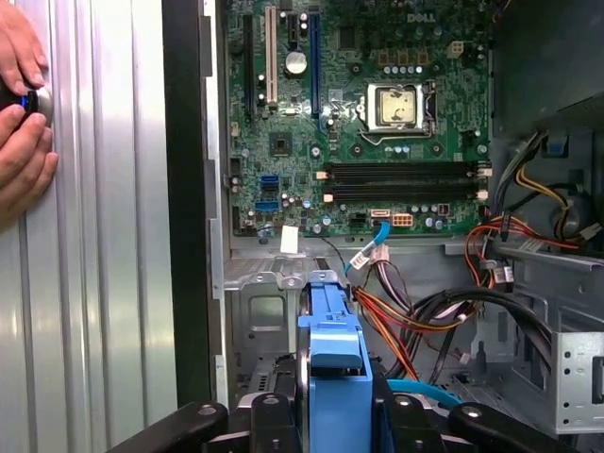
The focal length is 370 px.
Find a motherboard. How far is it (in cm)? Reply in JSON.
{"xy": [360, 115], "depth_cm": 34.7}
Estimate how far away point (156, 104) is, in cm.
36.3
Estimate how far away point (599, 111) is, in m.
0.27
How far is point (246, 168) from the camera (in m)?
0.35
